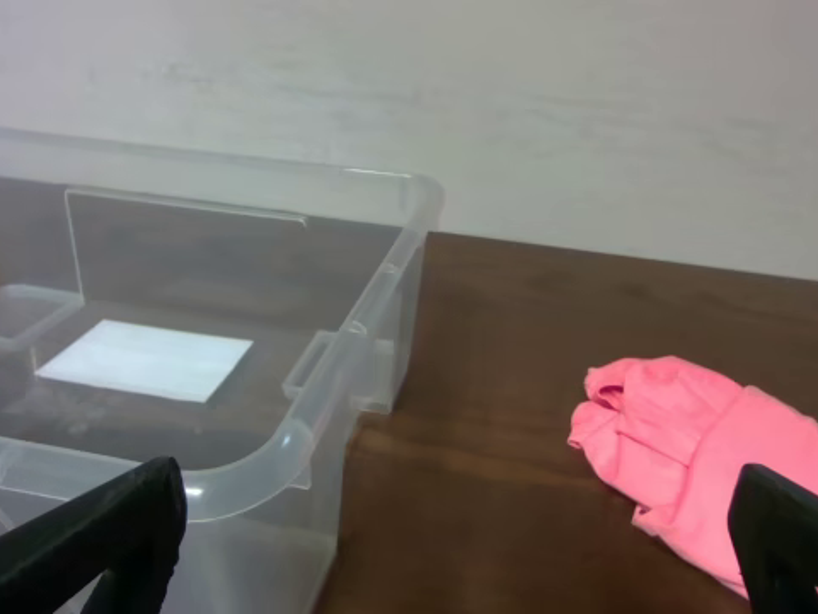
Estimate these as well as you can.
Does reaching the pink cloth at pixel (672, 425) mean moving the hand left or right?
Should be right.
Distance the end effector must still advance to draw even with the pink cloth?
175 millimetres in the pointing direction.
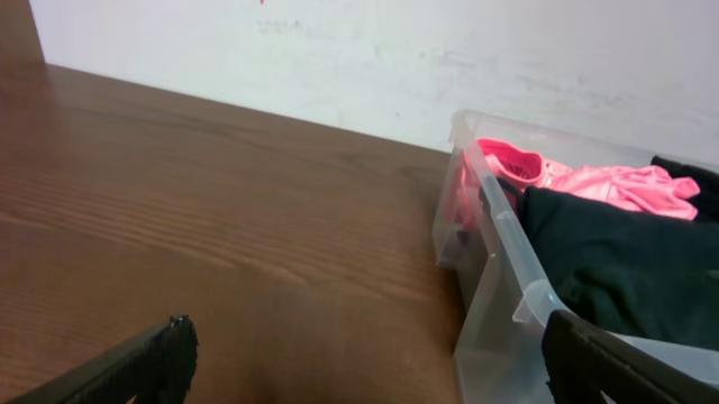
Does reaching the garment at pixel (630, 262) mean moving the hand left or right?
Should be right.
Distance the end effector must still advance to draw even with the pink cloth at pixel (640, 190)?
218 millimetres in the pointing direction.
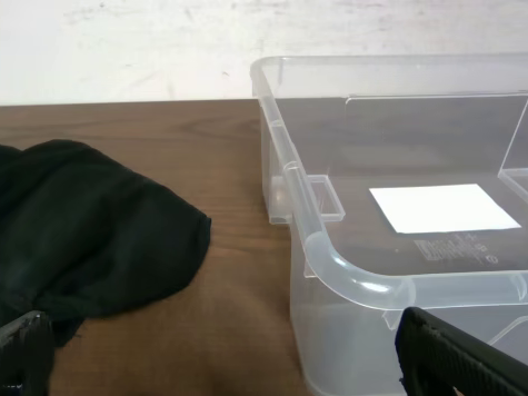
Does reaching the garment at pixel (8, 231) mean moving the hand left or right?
Should be left.
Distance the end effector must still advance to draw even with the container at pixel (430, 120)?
314 millimetres in the pointing direction.
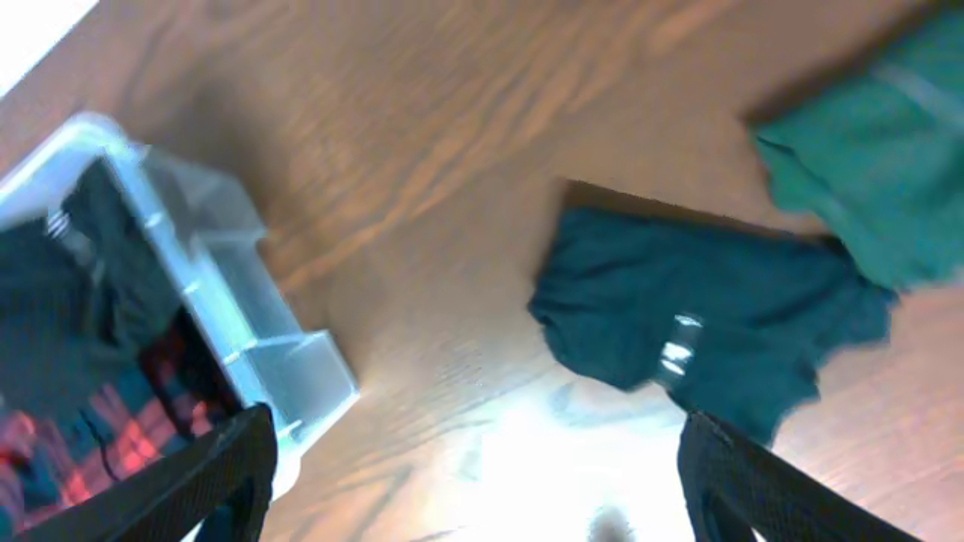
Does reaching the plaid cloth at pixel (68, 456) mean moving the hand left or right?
Should be left.
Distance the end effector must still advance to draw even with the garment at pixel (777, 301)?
223 millimetres in the pointing direction.
